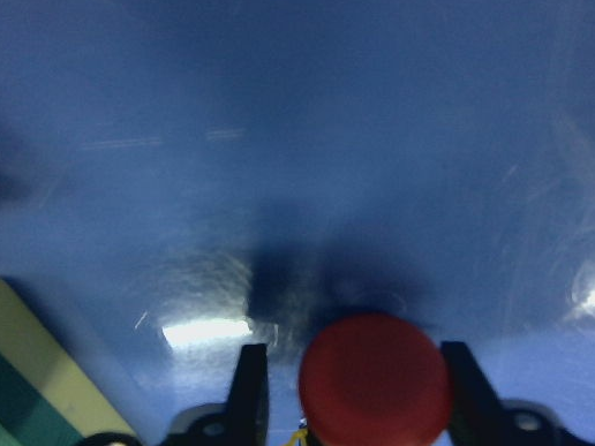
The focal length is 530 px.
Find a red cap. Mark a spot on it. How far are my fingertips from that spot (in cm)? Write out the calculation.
Where the fingertips would meet: at (351, 372), depth: about 16.0 cm
Red cap: at (374, 380), depth: about 12.5 cm
Forward = object depth - fingertip depth = 12.5 - 16.0 = -3.5 cm
Right of the fingertips: about 0.3 cm
Down from the fingertips: about -1.1 cm
Straight-line distance = sqrt(forward^2 + right^2 + down^2) = sqrt((-3.5)^2 + 0.3^2 + (-1.1)^2) = 3.7 cm
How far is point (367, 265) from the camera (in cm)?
13.3
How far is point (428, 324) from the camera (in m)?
0.148
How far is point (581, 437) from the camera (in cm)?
18.8
